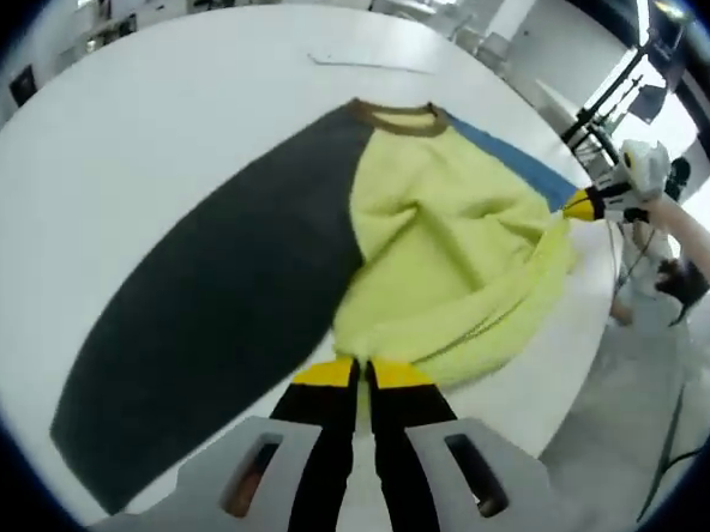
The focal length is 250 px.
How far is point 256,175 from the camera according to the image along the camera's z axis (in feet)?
0.591

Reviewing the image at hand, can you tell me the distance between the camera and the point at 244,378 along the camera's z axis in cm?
12.5

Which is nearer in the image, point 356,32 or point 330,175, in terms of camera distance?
point 330,175

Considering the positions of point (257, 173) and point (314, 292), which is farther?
point (257, 173)

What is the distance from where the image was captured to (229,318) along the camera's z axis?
0.136 meters

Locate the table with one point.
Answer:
(148, 126)

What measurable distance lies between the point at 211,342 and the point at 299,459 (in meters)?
0.106

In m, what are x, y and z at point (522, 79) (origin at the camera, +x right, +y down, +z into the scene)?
(2.968, -3.255, 2.843)

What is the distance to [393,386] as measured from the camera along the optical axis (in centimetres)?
9.1

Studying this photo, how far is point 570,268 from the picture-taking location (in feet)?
0.830

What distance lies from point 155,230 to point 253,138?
12.0 centimetres

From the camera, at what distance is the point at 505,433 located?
15.0 centimetres

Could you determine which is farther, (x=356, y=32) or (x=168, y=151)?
(x=356, y=32)

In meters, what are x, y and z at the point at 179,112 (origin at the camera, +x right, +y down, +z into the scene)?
(-0.195, -0.164, 0.190)

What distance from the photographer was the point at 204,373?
0.390ft

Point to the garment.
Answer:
(447,246)

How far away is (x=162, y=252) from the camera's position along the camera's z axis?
137mm

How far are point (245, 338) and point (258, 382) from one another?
0.027m

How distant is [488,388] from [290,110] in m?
0.318
